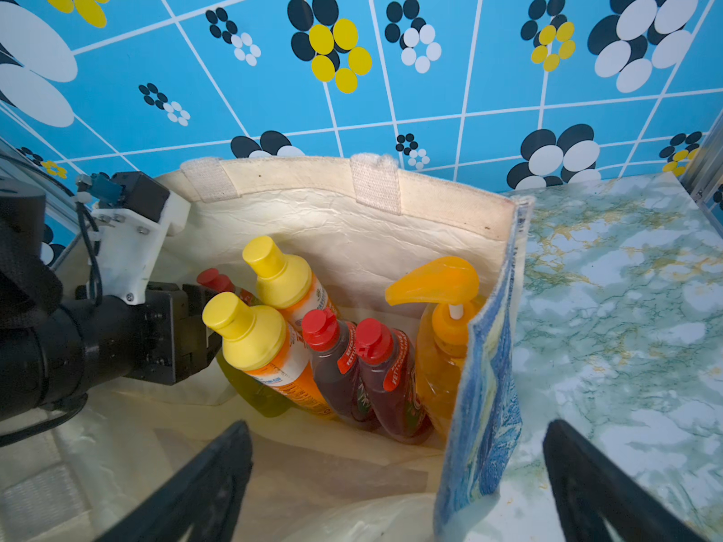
(1) Tell me the depth offset from pixel <133, 316> to pixel <600, 78>. Report lengths in centimeters.
Solution: Approximately 16.0cm
(2) depth from camera for pixel <140, 93>
Report lengths in centimeters.
Solution: Approximately 50.5cm
(3) What's the camera depth reading for pixel <553, 337> (centimeters)?
Solution: Approximately 38.7cm
(4) Give me the depth of pixel <301, 231>. Report lengths in centimeters.
Solution: Approximately 28.6cm
(5) What's the distance from my viewpoint to pixel <257, 69> (centimeters)?
Solution: Approximately 45.5cm
(6) distance from camera to pixel <489, 68> (centimeters)?
Solution: Approximately 41.2cm
